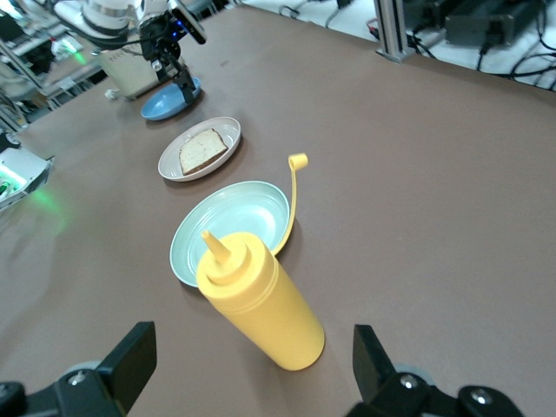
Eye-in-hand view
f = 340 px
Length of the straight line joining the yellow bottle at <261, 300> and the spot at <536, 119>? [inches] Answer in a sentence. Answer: That's roughly 18.1 inches.
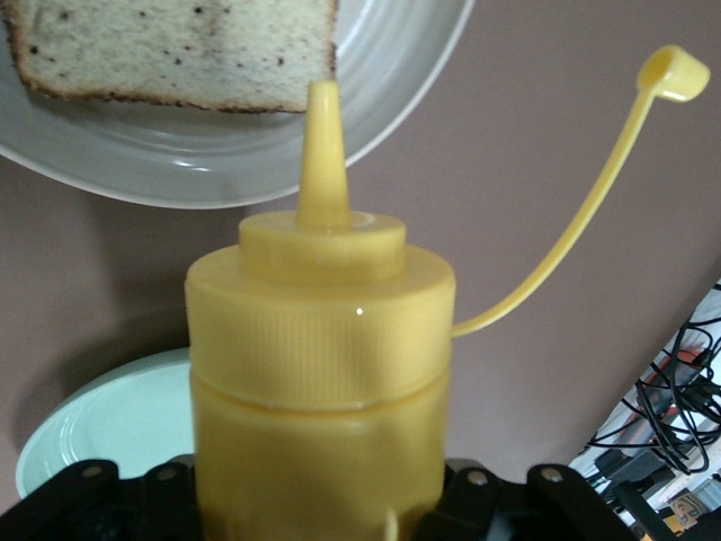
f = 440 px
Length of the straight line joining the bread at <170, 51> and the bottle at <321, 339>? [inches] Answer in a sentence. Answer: That's roughly 5.1 inches.
